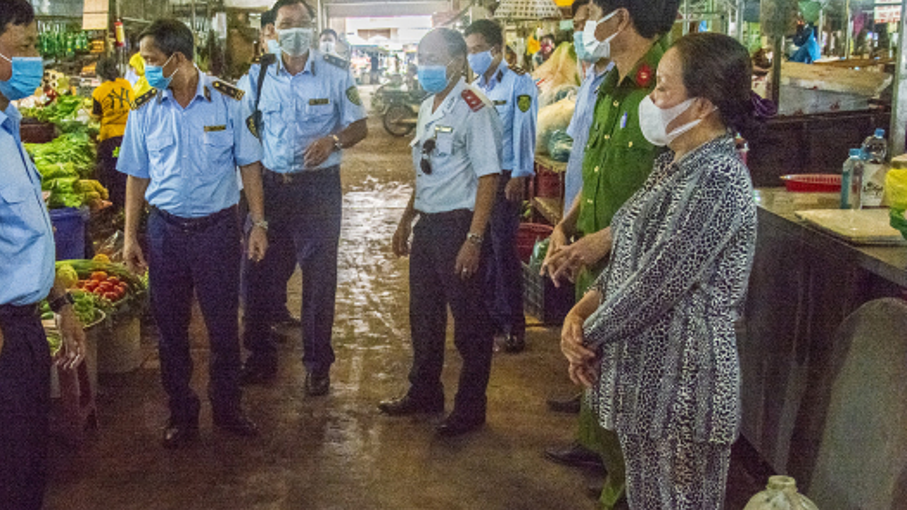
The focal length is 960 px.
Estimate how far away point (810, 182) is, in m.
4.352
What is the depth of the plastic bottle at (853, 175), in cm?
368.8
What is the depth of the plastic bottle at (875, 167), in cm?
364.5
